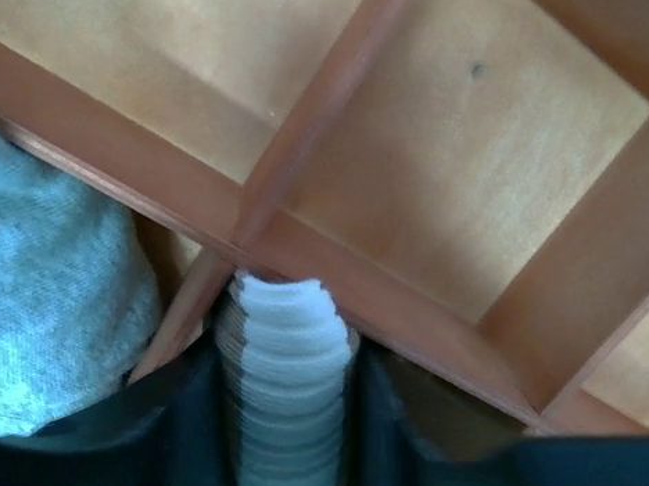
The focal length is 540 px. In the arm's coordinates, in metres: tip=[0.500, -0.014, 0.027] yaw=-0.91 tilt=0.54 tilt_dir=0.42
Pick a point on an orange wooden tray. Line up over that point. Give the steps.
Orange wooden tray: pixel (334, 277)
Going straight down, the gripper lands at: (296, 329)
Gap right in the image ≈ 0.008 m
Gap up in the image ≈ 0.020 m
Image right, in the arm's axes = (cos(yaw), sin(yaw)) = (cos(-0.91), sin(-0.91)) = (0.614, -0.790)
Image up, in the arm's axes = (-sin(yaw), cos(yaw)) = (0.790, 0.614)
Move = gap right × image right + gap up × image up = 0.008 × (0.614, -0.790) + 0.020 × (0.790, 0.614) = (0.021, 0.006) m
Target = tip + move = (0.500, -0.014) + (0.021, 0.006) = (0.521, -0.008) m
Length of the move = √(0.021² + 0.006²) = 0.022 m
Lined up before the move (within 0.02 m)? 0.022 ≥ 0.02, so no
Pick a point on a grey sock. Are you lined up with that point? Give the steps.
Grey sock: pixel (3, 277)
Going straight down, the gripper lands at: (296, 329)
Gap right in the image ≈ -0.059 m
Gap up in the image ≈ 0.030 m
Image right, in the arm's axes = (cos(yaw), sin(yaw)) = (cos(-0.91), sin(-0.91)) = (0.614, -0.790)
Image up, in the arm's axes = (-sin(yaw), cos(yaw)) = (0.790, 0.614)
Move = gap right × image right + gap up × image up = -0.059 × (0.614, -0.790) + 0.030 × (0.790, 0.614) = (-0.013, 0.065) m
Target = tip + move = (0.500, -0.014) + (-0.013, 0.065) = (0.487, 0.051) m
Length of the move = √((-0.013)² + 0.065²) = 0.066 m
Lined up (within 0.02 m)? 0.066 ≥ 0.02, so no
